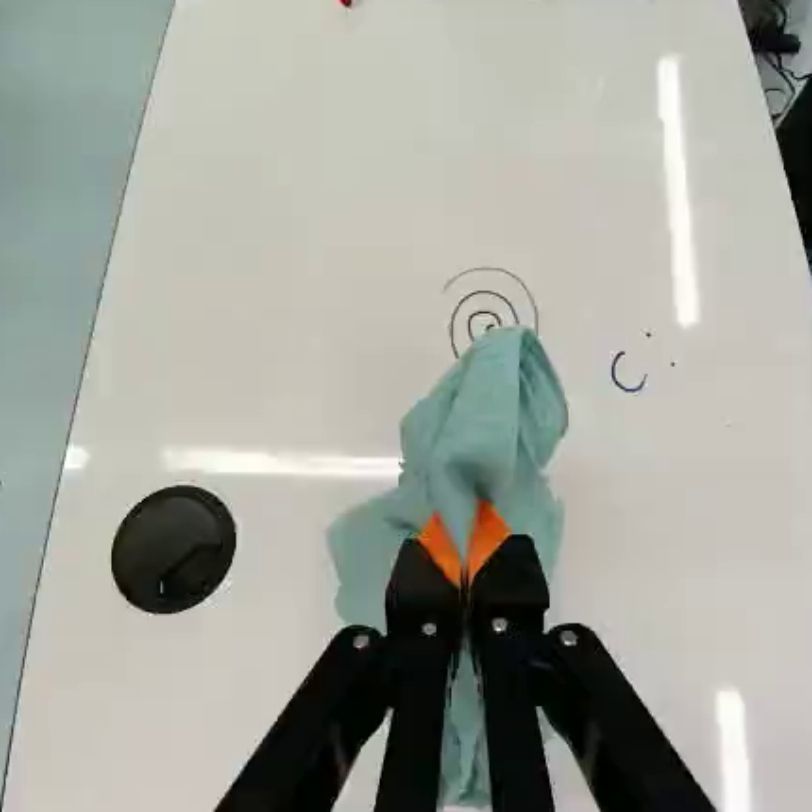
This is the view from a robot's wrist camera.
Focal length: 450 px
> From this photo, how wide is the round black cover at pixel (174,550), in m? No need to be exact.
0.09
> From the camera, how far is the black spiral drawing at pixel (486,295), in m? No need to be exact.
0.37
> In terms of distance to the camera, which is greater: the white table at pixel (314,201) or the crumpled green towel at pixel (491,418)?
white table
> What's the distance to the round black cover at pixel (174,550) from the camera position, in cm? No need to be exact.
31
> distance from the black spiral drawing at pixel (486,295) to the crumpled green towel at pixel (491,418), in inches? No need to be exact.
8
